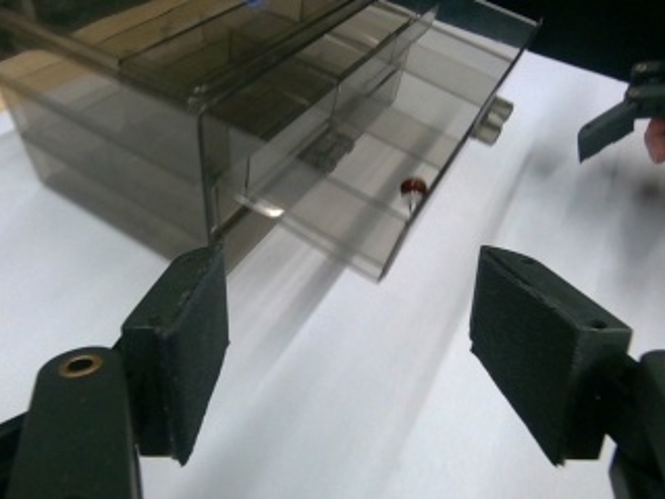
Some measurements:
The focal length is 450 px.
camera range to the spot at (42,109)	21 centimetres.
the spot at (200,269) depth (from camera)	9 centimetres.
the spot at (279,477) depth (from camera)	18 centimetres.
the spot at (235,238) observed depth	23 centimetres.
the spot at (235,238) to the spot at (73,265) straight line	9 centimetres.
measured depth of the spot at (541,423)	8 centimetres.
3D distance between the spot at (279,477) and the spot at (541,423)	13 centimetres.
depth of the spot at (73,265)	23 centimetres.
